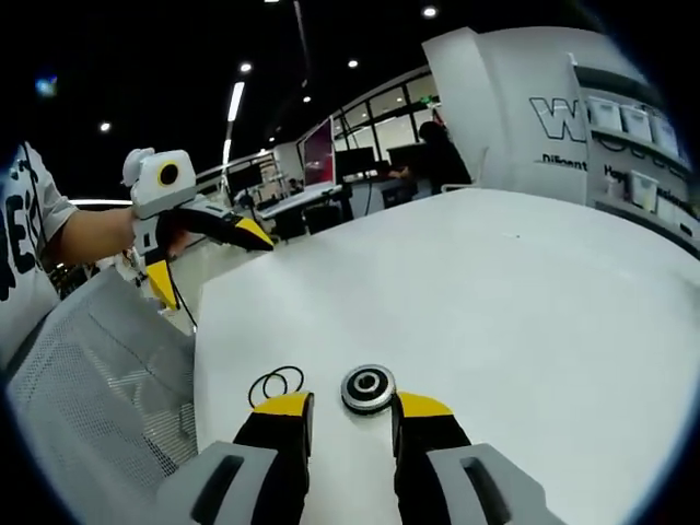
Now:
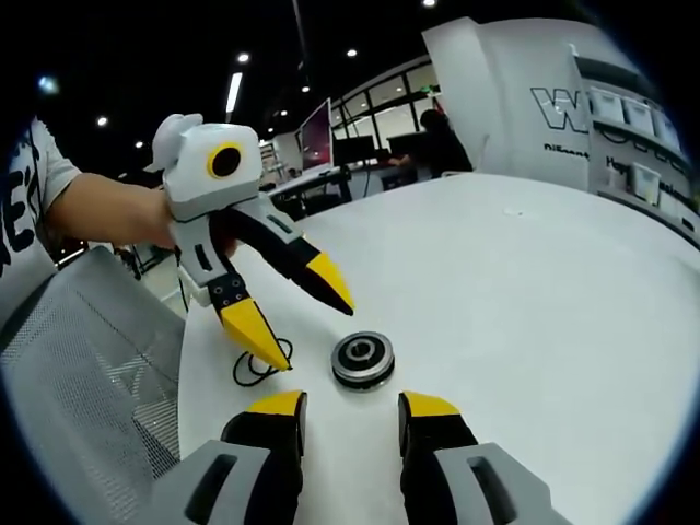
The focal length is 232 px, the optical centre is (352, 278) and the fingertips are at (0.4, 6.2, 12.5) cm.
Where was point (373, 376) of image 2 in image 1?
[377, 405]
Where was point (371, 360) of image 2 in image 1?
[376, 392]
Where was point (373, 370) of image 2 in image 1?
[378, 400]
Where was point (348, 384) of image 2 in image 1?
[355, 411]
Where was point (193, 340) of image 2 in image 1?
[205, 361]
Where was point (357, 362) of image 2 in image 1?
[363, 393]
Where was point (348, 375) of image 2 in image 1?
[356, 404]
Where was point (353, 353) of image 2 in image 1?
[360, 385]
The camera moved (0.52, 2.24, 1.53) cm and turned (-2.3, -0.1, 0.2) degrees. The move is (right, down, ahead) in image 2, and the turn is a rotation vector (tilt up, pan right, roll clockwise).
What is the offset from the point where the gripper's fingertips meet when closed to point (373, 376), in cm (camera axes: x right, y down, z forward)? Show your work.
Match in image 1: (377, 405)
Lens distortion: too large to triangulate
Depth: about 13.0 cm
Right of the camera: about 1.3 cm
Down from the camera: about 5.9 cm
From the fingertips = (right, down, depth) - fingertips = (1.3, 5.9, 13.0) - (0.4, 6.2, 12.5) = (0.9, -0.3, 0.5) cm
Would closing now pinch that exact spot? yes
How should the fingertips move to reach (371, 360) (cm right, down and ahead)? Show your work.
Match in image 1: (376, 392)
Lens distortion: too large to triangulate
Depth: about 13.7 cm
Right of the camera: about 1.2 cm
Down from the camera: about 5.1 cm
From the fingertips = (right, down, depth) - fingertips = (1.2, 5.1, 13.7) - (0.4, 6.2, 12.5) = (0.8, -1.1, 1.2) cm
Would closing now pinch that exact spot? maybe
